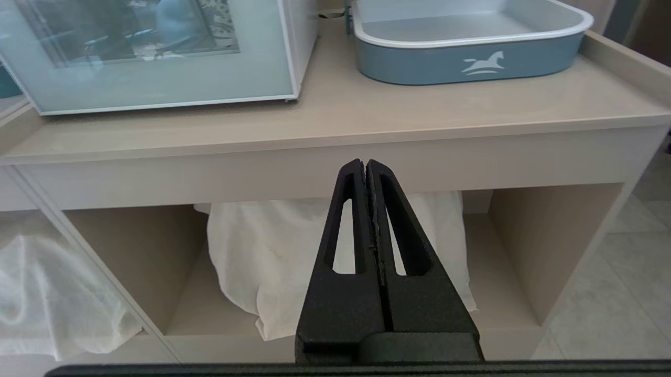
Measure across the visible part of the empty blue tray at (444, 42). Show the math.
Real size ≈ 31.3 cm
Opposite edges: (355, 42), (581, 42)
Apparent size = 581 - 355 = 226 px
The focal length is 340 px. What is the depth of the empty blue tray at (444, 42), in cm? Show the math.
Depth = focal length * real size / apparent size = 340 * 31.3 / 226 = 47.1 cm
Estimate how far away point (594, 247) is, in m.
0.544
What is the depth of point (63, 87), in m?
0.457
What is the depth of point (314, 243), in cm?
66.1
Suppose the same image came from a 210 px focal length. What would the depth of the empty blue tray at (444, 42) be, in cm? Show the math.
Depth = focal length * real size / apparent size = 210 * 31.3 / 226 = 29.1 cm
